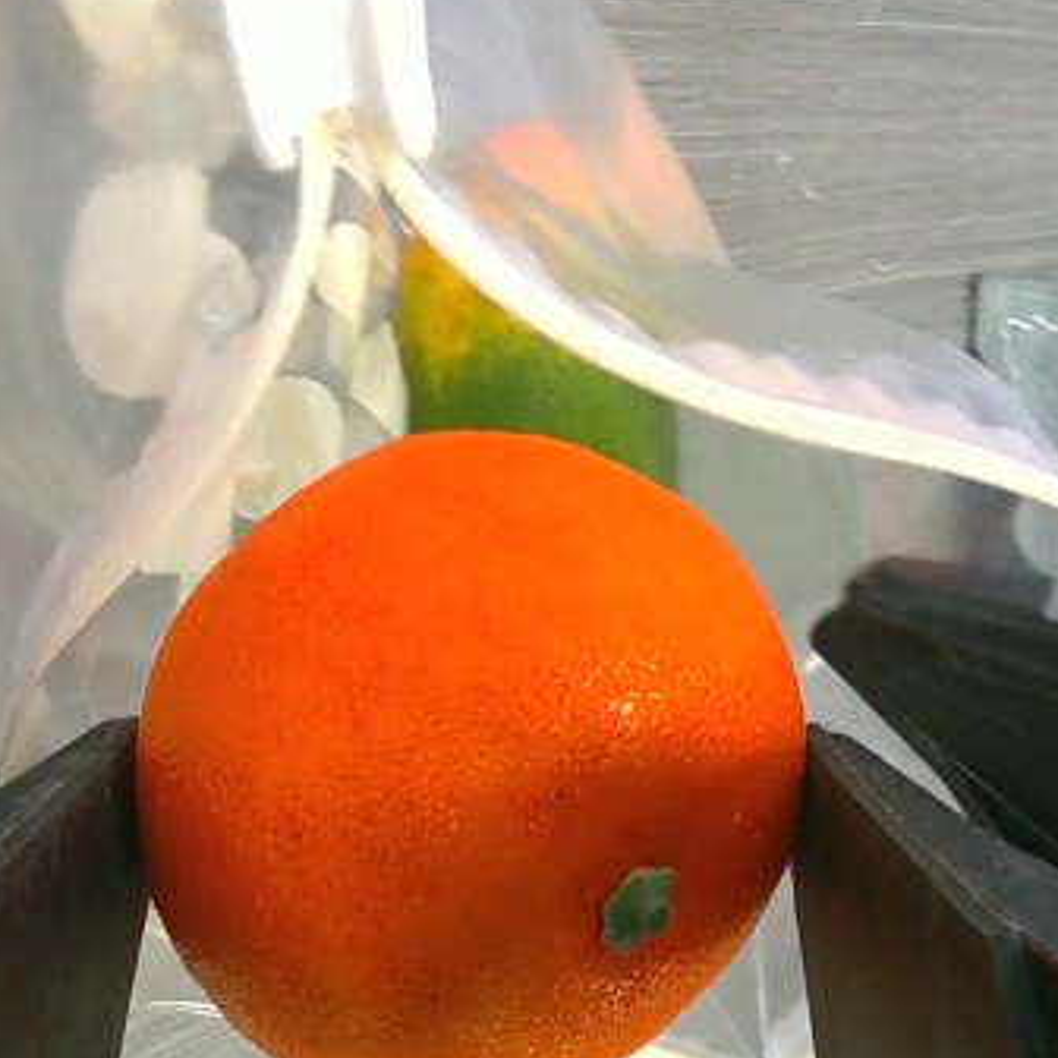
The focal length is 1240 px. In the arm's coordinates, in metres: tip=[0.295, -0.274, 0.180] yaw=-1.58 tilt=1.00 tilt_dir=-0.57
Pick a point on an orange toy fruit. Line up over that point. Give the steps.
Orange toy fruit: pixel (473, 735)
Going straight down, the gripper lands at: (461, 757)
Offset right in the picture ≈ -0.021 m
Offset up in the picture ≈ 0.009 m
Picture right, in the arm's axes = (cos(yaw), sin(yaw)) = (cos(-1.58), sin(-1.58)) = (-0.009, -1.000)
Picture up, in the arm's axes = (-sin(yaw), cos(yaw)) = (1.000, -0.009)
Move = offset right × picture right + offset up × picture up = -0.021 × (-0.009, -1.000) + 0.009 × (1.000, -0.009) = (0.009, 0.021) m
New position = tip + move = (0.295, -0.274) + (0.009, 0.021) = (0.304, -0.253) m
Distance to move = √(0.009² + 0.021²) = 0.023 m
Lined up before moving (within 0.02 m)? 0.023 ≥ 0.02, so no
